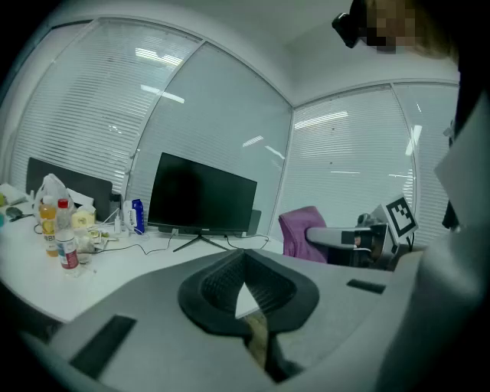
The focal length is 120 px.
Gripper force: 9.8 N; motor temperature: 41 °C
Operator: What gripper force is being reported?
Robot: The reported gripper force is 9.8 N.
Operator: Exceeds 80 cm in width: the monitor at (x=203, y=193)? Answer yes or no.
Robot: No
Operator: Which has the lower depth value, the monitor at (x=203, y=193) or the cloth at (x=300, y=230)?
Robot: The cloth
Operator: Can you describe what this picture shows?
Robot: A wide-angle view from a gripper shows an office with a white desk holding a dark monitor, drink bottles and assorted clutter, with something purple to the right and large glass panels with blinds behind.
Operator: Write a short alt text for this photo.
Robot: Fisheye view of a white office desk with a dark screen, bottles and clutter, in front of windows with blinds.
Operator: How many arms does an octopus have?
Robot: An octopus has eight arms.
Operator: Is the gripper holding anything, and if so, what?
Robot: The gripper doesn't appear to be holding any object.
